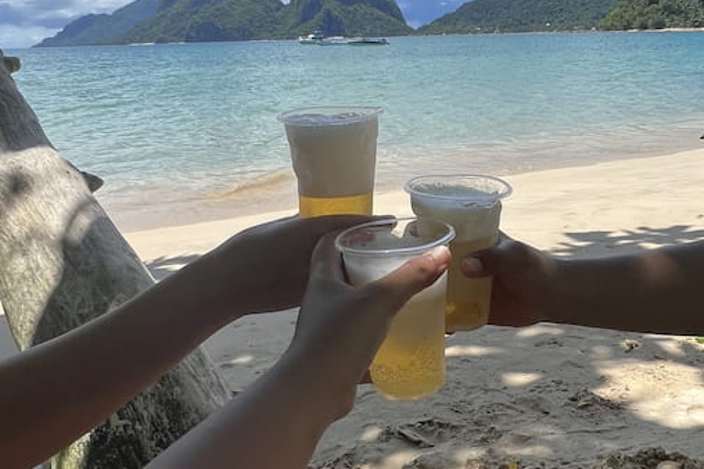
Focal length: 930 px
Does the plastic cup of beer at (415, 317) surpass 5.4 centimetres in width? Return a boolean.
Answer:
True
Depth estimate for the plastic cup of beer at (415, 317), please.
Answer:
681 millimetres
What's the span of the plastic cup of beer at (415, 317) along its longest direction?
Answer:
133 millimetres
